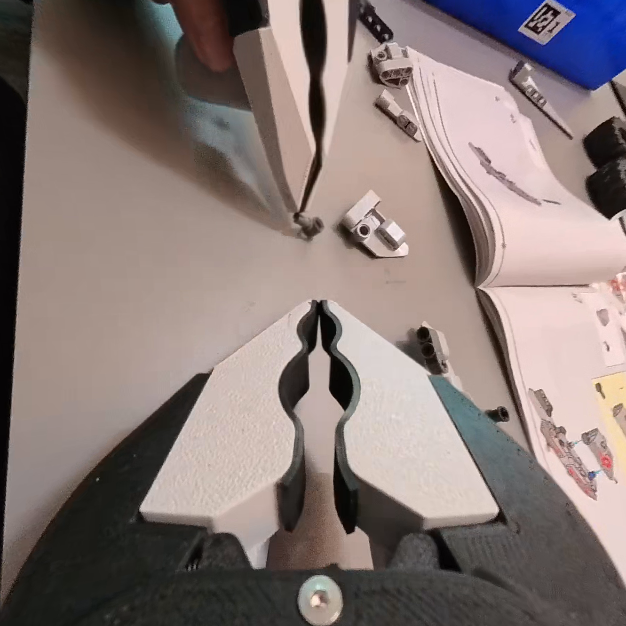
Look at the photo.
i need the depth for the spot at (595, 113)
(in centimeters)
About 43.2 cm.
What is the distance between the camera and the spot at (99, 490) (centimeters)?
It's roughly 6.6 cm from the lens.
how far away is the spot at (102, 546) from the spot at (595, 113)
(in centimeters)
I'd say 57.1 cm.
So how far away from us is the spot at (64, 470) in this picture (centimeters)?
Maybe 11.1 cm.
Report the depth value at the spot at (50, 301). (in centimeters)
The camera is 12.8 cm from the spot at (50, 301).
